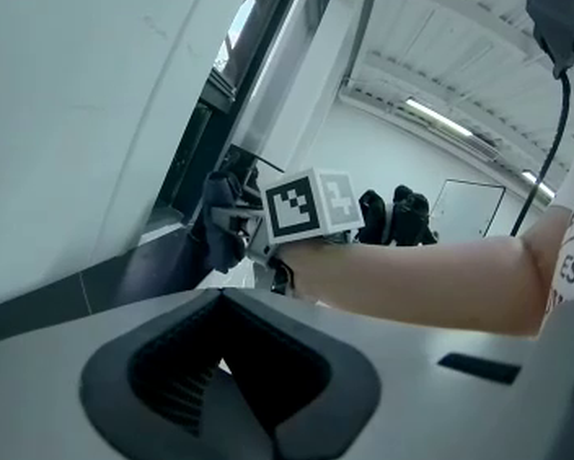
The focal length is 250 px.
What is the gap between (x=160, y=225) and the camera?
39.28 inches

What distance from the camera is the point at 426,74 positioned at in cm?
301.0

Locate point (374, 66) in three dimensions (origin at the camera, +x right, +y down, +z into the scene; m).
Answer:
(1.382, -2.243, 3.101)

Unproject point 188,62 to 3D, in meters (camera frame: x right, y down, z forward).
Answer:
(-0.111, -0.199, 0.234)

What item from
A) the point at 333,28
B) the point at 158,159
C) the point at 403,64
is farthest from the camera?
the point at 403,64

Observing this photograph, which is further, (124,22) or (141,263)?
(141,263)

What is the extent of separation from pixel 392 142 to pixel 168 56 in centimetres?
470.8

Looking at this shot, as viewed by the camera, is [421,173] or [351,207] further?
[421,173]

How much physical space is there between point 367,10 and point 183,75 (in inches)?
112.42

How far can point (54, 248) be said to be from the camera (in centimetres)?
18.4

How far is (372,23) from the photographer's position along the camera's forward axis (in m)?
2.13

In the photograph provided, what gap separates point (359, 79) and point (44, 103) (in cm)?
463.6

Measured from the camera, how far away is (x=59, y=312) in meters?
0.17

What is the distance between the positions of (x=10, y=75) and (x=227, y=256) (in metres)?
0.32

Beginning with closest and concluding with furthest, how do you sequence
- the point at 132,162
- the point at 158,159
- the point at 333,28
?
the point at 132,162 → the point at 158,159 → the point at 333,28

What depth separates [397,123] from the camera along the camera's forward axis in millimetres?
4120

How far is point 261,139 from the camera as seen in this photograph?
2067 mm

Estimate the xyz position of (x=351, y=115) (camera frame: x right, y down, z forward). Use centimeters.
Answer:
(124.5, -200.7, 423.7)

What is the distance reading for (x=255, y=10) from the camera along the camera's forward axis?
2.767 ft

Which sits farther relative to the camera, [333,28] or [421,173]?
[421,173]

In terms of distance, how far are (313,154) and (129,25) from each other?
4348 millimetres

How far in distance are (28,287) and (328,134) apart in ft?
15.26

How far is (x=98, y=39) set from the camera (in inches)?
4.50
